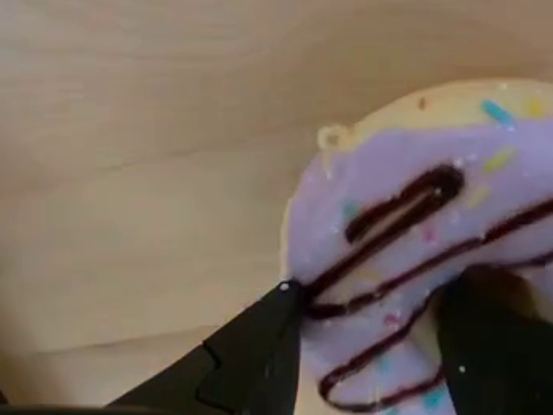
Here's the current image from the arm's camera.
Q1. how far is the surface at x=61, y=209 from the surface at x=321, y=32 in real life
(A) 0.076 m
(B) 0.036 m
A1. A

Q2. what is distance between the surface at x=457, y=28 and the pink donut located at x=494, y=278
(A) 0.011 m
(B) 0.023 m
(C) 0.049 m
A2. C

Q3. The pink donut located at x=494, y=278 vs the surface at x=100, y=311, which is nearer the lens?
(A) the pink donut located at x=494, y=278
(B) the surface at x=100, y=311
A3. A

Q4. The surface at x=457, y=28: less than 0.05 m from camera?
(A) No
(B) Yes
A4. A

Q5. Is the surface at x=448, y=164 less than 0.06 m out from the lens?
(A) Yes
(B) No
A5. B

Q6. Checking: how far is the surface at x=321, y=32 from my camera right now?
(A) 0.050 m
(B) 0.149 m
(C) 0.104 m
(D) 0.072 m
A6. C

